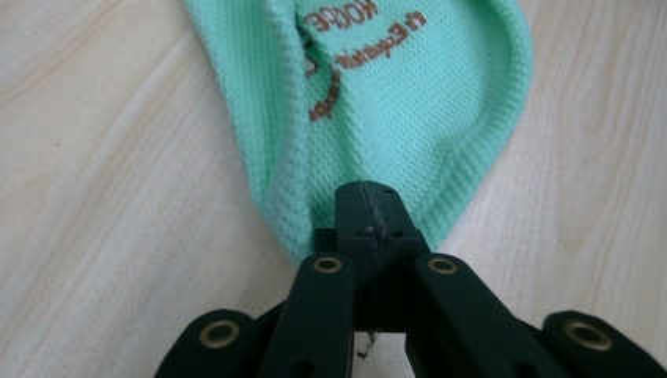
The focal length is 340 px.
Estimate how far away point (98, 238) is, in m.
0.104
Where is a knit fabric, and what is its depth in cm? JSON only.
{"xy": [373, 85], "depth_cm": 11.1}
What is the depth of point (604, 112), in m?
0.142
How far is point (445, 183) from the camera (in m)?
0.104
